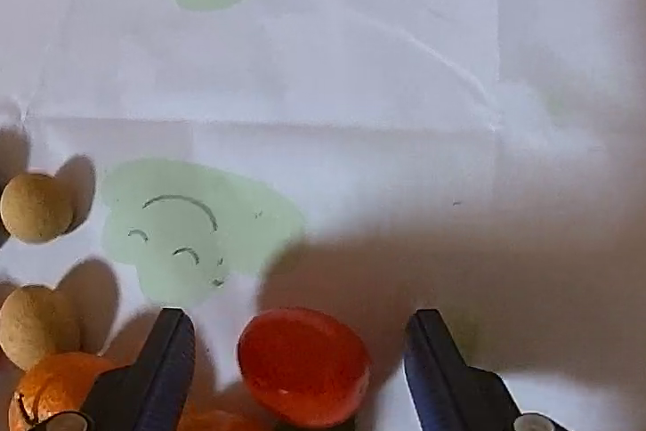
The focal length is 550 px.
Operator: Could you tell me the width of the red fruit seen at (302, 363), in metres? Format: JSON
Robot: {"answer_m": 0.031}
Operator: Give me the depth of the red fruit seen at (302, 363). Report lengths in metres. Format: JSON
Robot: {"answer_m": 0.112}
